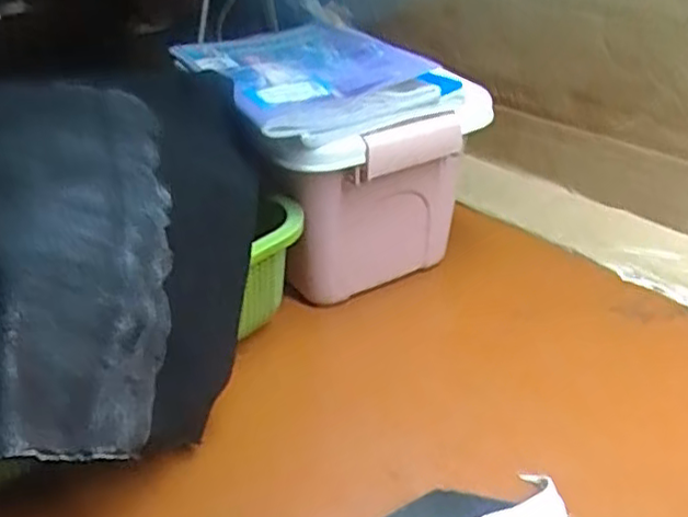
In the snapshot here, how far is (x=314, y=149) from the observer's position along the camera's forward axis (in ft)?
1.645

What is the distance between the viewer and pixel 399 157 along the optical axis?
534mm

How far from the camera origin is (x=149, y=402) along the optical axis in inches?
15.93

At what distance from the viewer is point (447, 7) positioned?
68.3 cm

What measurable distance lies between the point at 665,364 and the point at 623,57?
24.8 cm

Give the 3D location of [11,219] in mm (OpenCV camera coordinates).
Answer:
(-178, -21, 377)

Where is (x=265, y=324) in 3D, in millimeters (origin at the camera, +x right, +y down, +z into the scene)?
(-64, 54, 573)

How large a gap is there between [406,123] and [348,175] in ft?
0.203

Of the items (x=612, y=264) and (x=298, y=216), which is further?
(x=612, y=264)

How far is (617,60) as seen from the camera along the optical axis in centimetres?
57.9

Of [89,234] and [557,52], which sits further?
[557,52]

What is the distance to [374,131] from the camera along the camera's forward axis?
20.50 inches

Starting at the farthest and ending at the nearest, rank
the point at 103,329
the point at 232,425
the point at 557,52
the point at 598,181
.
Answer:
the point at 598,181 > the point at 557,52 > the point at 232,425 > the point at 103,329

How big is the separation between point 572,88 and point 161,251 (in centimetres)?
40.2

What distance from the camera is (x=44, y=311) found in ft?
1.205

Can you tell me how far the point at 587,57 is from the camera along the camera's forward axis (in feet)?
1.927

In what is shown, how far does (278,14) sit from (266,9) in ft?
0.099

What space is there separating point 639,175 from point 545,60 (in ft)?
0.545

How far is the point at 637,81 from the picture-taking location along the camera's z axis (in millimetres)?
597

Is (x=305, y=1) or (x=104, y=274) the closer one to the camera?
(x=104, y=274)

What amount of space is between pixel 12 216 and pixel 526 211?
501mm

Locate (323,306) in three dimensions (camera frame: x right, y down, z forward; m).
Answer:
(-0.017, 0.041, 0.607)

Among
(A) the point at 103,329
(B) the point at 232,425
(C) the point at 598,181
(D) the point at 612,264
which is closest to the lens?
(A) the point at 103,329
